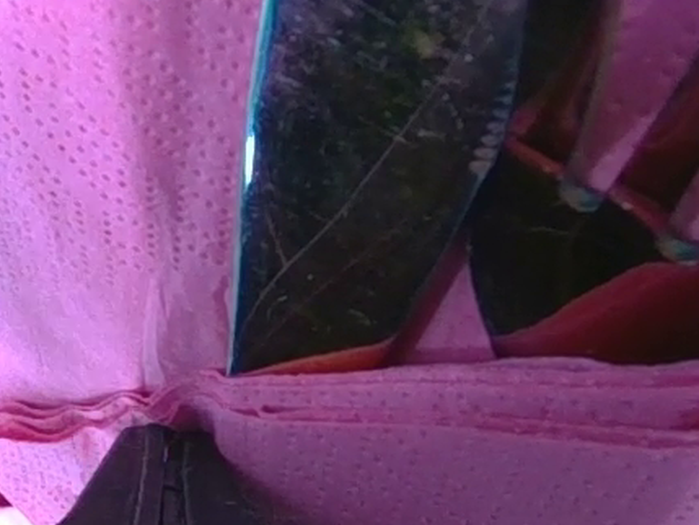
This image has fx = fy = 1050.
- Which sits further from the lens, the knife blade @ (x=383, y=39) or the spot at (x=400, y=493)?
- The spot at (x=400, y=493)
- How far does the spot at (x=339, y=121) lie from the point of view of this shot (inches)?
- 3.3 inches
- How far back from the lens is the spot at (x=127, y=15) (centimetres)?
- 9.1 centimetres
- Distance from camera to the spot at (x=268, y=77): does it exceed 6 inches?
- No
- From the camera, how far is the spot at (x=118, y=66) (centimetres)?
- 9.7 centimetres
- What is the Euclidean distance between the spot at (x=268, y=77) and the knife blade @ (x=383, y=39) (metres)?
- 0.012 metres
